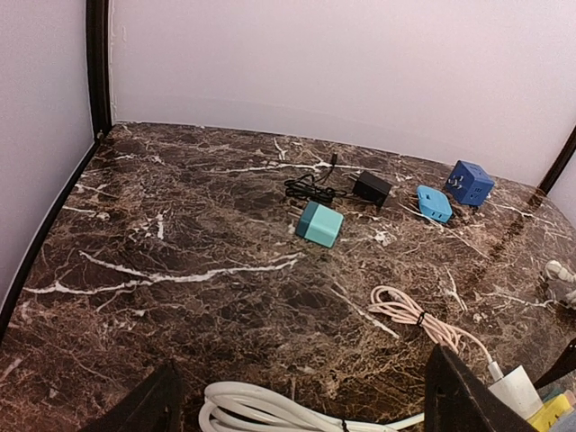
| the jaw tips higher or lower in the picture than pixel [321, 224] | lower |
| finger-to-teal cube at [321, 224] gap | 25.0 cm |
